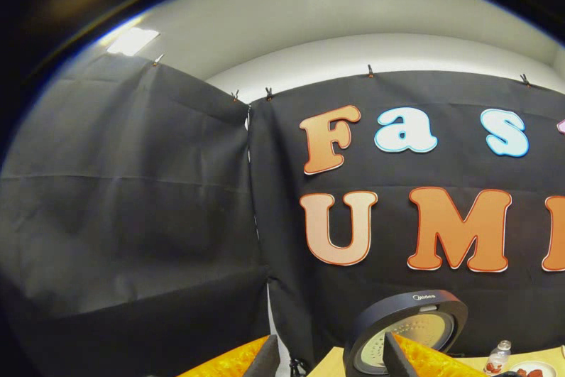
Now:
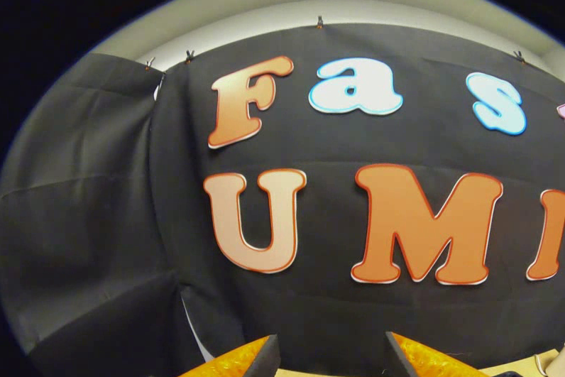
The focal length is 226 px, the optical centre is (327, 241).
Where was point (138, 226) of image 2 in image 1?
[241, 228]
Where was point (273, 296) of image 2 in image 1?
[346, 283]
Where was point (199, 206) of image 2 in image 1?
[292, 216]
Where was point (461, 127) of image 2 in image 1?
[479, 156]
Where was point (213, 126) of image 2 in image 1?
[306, 158]
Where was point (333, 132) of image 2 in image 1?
[393, 165]
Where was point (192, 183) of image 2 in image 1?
[285, 199]
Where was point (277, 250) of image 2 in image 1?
[355, 248]
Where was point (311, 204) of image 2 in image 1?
[380, 214]
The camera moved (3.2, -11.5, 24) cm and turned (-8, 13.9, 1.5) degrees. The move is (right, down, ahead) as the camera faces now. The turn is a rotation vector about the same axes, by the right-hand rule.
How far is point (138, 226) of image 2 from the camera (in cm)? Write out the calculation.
In image 1: (241, 228)
Lens distortion: too large to triangulate
Depth by eye ~ 53.5 cm
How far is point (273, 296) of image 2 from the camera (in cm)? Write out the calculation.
In image 1: (346, 283)
Lens distortion: too large to triangulate
Depth by eye ~ 61.0 cm
